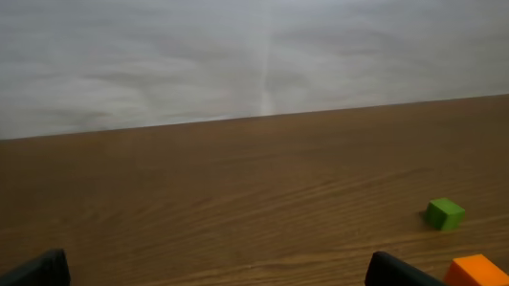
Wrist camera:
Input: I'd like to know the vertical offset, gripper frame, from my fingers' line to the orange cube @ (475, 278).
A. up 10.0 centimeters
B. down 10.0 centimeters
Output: B
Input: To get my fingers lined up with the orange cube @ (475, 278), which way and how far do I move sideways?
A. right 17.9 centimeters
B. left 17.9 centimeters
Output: A
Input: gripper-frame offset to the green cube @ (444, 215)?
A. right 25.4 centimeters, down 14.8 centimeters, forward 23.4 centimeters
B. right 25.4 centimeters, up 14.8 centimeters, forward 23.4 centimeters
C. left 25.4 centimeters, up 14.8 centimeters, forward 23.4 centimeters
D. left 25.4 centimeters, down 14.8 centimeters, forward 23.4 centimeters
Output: A
